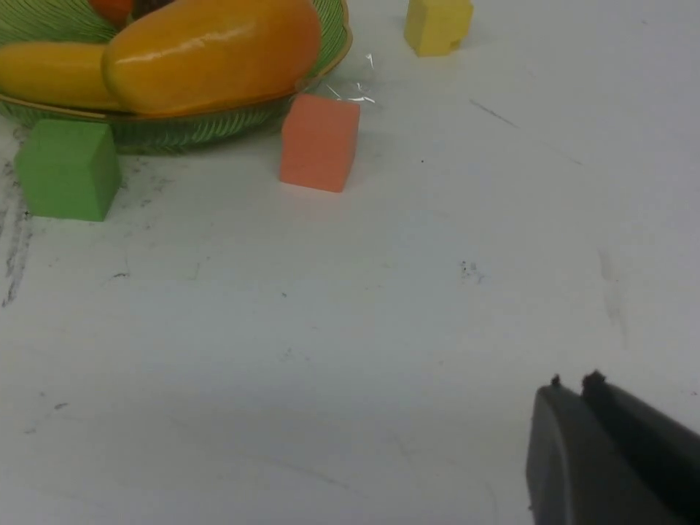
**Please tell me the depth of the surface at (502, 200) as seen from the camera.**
The surface at (502, 200) appears at a camera distance of 0.361 meters.

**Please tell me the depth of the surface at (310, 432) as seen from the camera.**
The surface at (310, 432) appears at a camera distance of 0.243 meters.

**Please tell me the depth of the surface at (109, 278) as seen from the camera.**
The surface at (109, 278) appears at a camera distance of 0.292 meters.

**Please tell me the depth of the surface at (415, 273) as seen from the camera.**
The surface at (415, 273) appears at a camera distance of 0.312 meters.

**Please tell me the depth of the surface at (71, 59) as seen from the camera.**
The surface at (71, 59) appears at a camera distance of 0.363 meters.

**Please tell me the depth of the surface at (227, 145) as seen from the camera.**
The surface at (227, 145) appears at a camera distance of 0.378 meters.

